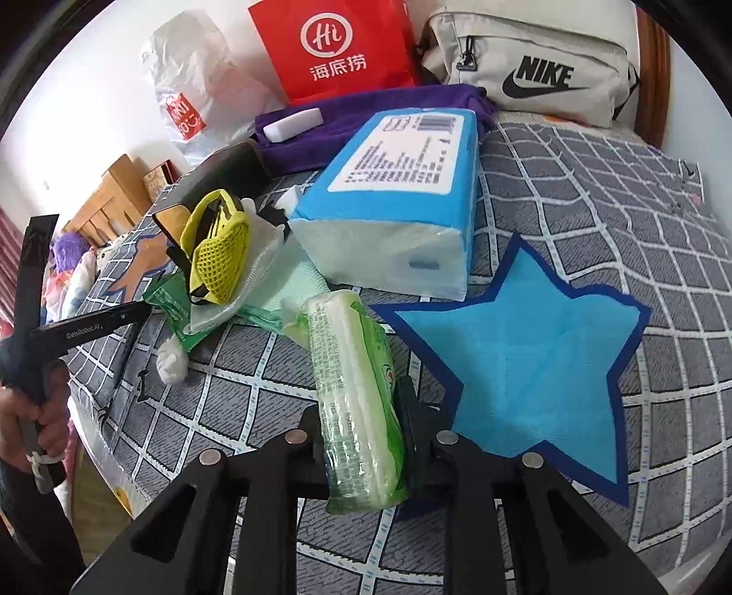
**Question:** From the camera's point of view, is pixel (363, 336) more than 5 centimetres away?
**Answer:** Yes

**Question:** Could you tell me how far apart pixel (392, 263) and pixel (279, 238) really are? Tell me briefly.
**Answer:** Estimated: 8.1 centimetres.

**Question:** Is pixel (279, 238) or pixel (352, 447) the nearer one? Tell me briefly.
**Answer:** Going with pixel (352, 447).

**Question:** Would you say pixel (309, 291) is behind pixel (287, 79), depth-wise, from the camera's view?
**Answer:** No

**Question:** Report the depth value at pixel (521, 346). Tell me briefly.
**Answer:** 12.4 centimetres from the camera.

